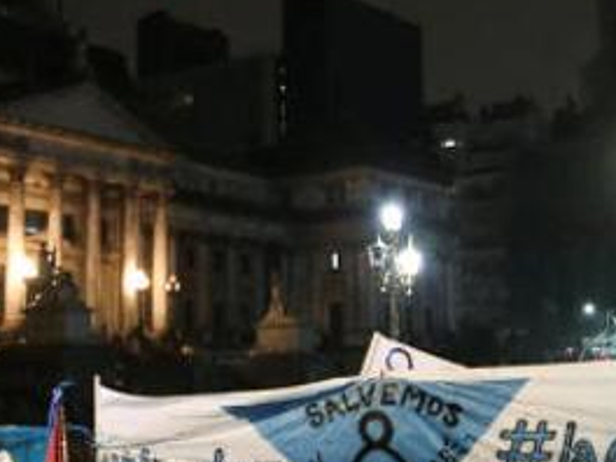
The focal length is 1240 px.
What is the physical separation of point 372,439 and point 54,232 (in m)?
56.7

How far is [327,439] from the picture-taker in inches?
460

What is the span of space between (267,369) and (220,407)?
37.3 meters

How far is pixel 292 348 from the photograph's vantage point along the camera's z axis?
4976 cm

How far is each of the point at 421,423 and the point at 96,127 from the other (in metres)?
57.9

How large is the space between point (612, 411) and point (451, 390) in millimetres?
1387

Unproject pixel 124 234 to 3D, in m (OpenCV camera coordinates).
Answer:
(-10.43, 0.21, 69.44)

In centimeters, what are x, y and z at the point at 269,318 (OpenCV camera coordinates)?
(-165, 361, 5114)

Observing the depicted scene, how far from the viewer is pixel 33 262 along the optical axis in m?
64.5

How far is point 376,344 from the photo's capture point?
43.8 ft

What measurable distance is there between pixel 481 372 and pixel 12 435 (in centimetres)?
858

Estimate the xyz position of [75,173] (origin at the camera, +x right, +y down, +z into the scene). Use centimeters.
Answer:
(-1265, -310, 6623)

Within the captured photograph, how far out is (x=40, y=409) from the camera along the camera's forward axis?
38.0 metres

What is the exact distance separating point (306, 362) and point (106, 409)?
37688 millimetres

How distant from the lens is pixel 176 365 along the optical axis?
47609mm

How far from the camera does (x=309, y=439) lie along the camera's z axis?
38.6ft

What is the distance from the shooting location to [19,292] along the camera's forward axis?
63.4 meters

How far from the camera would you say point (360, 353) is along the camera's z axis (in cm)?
7009
